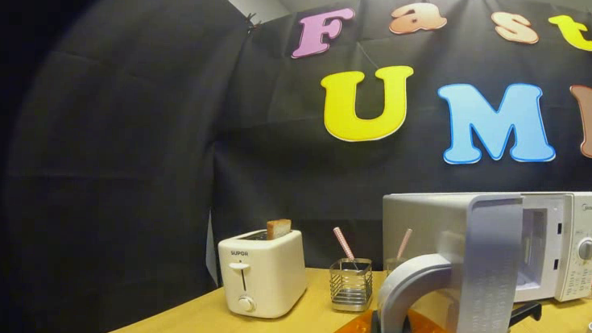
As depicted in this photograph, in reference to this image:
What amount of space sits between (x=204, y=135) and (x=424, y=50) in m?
0.86

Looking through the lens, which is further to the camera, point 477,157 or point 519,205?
point 477,157

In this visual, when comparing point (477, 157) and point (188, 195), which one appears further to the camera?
point (188, 195)

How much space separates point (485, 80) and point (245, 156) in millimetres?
860

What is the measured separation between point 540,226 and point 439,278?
0.40 metres

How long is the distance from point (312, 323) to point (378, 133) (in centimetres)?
60.7

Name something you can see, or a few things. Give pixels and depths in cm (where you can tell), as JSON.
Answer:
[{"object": "wire holder", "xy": [351, 285]}, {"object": "white toaster", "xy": [261, 272], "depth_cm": 43.2}, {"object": "white microwave", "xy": [565, 241], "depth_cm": 24.2}]

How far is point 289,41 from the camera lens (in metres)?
1.06

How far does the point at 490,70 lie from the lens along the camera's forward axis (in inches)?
24.80

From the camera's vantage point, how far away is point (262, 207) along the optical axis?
0.90 metres

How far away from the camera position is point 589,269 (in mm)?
195

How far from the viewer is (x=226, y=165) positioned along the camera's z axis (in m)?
0.99

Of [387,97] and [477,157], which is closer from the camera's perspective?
[477,157]

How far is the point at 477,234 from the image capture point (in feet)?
0.30

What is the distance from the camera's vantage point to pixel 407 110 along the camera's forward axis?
72.9cm

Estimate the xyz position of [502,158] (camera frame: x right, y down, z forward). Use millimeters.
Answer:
(554, -50, 563)

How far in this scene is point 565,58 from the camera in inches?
19.56

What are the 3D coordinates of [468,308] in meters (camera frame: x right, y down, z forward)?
(0.077, 0.077, 0.087)
